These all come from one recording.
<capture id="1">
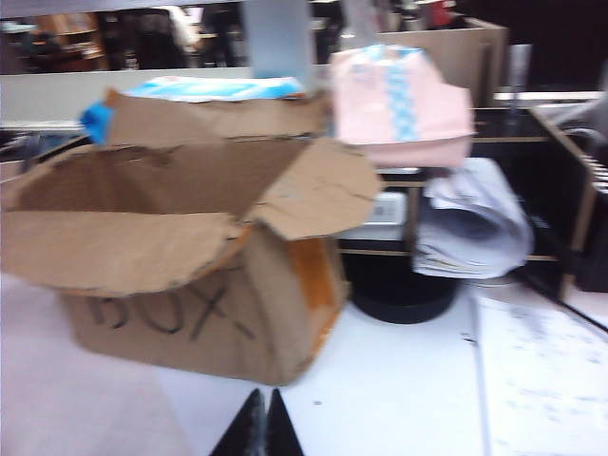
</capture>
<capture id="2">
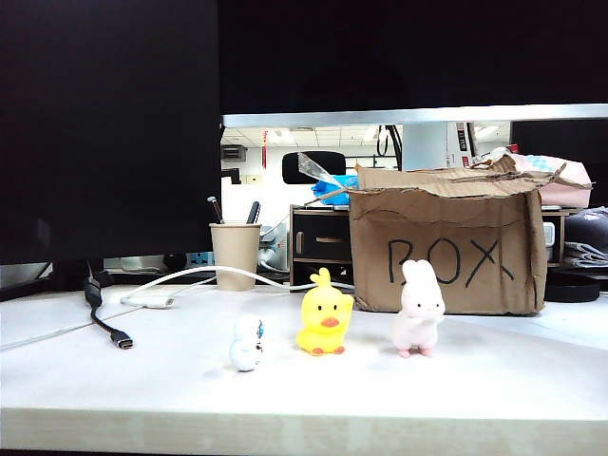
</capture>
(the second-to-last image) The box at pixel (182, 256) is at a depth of eight inches.
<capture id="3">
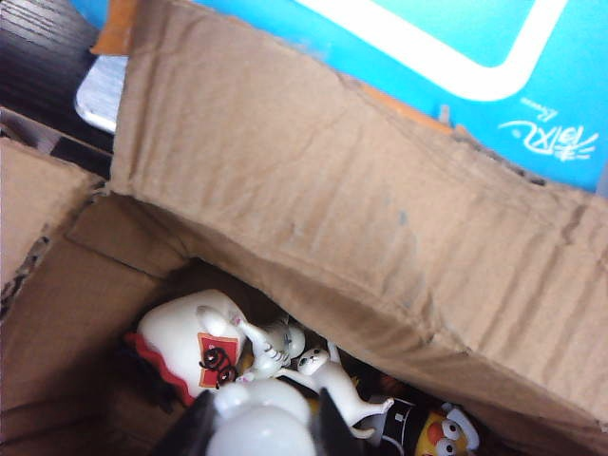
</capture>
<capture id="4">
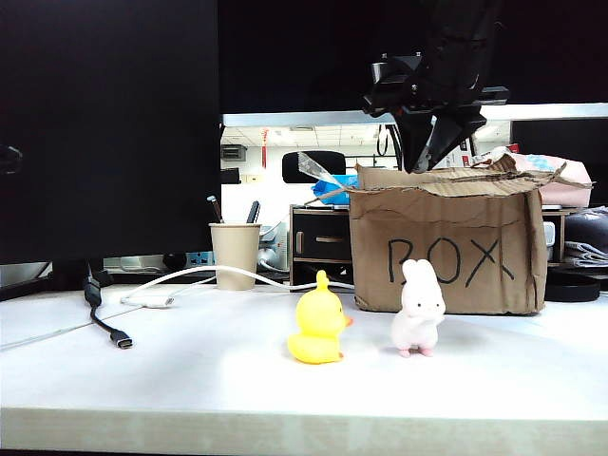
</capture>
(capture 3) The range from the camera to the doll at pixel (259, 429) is three inches.
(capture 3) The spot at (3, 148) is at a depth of five inches.
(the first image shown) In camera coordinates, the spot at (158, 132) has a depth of fourteen inches.
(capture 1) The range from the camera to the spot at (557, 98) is twenty-nine inches.
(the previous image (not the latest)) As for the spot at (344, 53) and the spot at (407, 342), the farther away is the spot at (407, 342).
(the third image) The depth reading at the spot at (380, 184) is five inches.
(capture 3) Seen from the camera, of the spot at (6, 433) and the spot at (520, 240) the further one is the spot at (6, 433).
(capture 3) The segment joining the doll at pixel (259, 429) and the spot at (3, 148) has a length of five inches.
